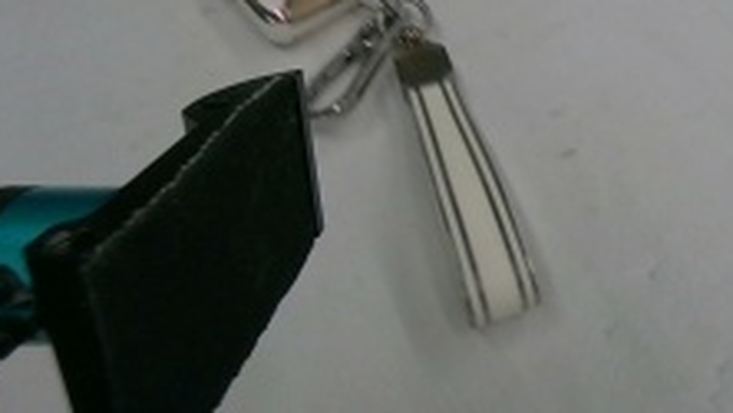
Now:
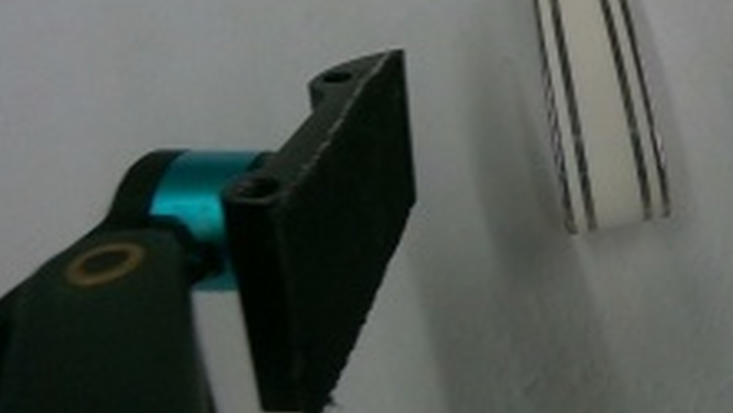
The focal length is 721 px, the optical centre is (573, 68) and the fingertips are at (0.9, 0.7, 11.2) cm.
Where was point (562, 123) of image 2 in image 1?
[458, 247]
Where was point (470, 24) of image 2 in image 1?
[382, 204]
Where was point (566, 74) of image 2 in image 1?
[457, 214]
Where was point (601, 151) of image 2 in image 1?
[488, 265]
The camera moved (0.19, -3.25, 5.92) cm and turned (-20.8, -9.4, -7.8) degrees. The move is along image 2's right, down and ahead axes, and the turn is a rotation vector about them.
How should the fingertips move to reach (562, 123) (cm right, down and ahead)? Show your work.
Same point in image 1: (458, 247)
Lens distortion: small
Without the rotation = (458, 247) rotated by (20.8, 9.4, 7.8) degrees = (575, -28)
Disparity in y = -28 - 123 = -151 px
Pixels from centre = -28 - 68 = -96 px
Depth = (focal length × move down - pixels from centre × move ahead) / disparity = (721 × (-3.25) - (-96) × 5.92) / (-151) = (-2343.25 - (-568.32)) / (-151) = -1774.93 / (-151) = 11.8 cm
Right of the camera = (x - centre x) × depth / focal length = (562 - 573) × 11.8 / 721 = -0.2 cm
Down from the camera = (y - centre y) × depth / focal length = (123 - 68) × 11.8 / 721 = 0.9 cm
Offset = (right, down, depth) - fingertips = (-0.2, 0.9, 11.8) - (0.9, 0.7, 11.2) = (-1.1, 0.2, 0.6) cm
Would the fingertips close on that exact spot? yes
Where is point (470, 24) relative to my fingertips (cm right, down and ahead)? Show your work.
Same point in image 1: (382, 204)
Lens distortion: small
Without the rotation = (382, 204) rotated by (20.8, 9.4, 7.8) degrees = (506, -79)
Disparity in y = -79 - 24 = -103 px
Pixels from centre = -79 - 68 = -147 px
Depth = (focal length × move down - pixels from centre × move ahead) / disparity = (721 × (-3.25) - (-147) × 5.92) / (-103) = (-2343.25 - (-870.24)) / (-103) = -1473.01 / (-103) = 14.3 cm
Right of the camera = (x - centre x) × depth / focal length = (470 - 573) × 14.3 / 721 = -2.0 cm
Down from the camera = (y - centre y) × depth / focal length = (24 - 68) × 14.3 / 721 = -0.9 cm
Offset = (right, down, depth) - fingertips = (-2.0, -0.9, 14.3) - (0.9, 0.7, 11.2) = (-2.9, -1.6, 3.1) cm
Would the fingertips close on that exact spot? no
